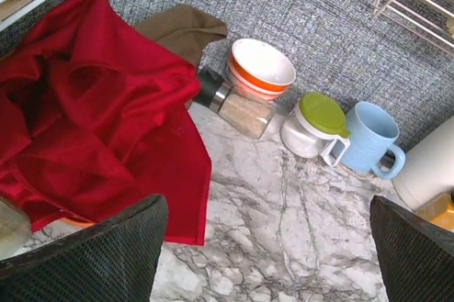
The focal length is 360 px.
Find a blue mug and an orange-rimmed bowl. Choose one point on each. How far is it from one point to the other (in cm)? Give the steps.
Blue mug: at (372, 126), depth: about 63.6 cm
Orange-rimmed bowl: at (259, 63), depth: about 61.6 cm
Offset across the image: about 22.5 cm
Depth offset = 63.6 - 61.6 = 2.0 cm
Distance = sqrt(offset across the image^2 + depth offset^2) = sqrt(22.5^2 + 2.0^2) = 22.6 cm
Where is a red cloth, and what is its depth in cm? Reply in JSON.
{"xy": [85, 129], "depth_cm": 35.9}
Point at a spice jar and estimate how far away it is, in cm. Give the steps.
Pixel: (314, 126)
Opposite edges: (291, 112), (347, 148)
Span in the image = sqrt((347 - 291)^2 + (148 - 112)^2) = 67 px
True span: about 10.7 cm
Depth = focal length * true span / span in the image = 360 * 10.7 / 67 = 57.5 cm
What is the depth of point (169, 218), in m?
0.433
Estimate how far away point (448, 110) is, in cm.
68.0
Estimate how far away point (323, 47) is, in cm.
62.8
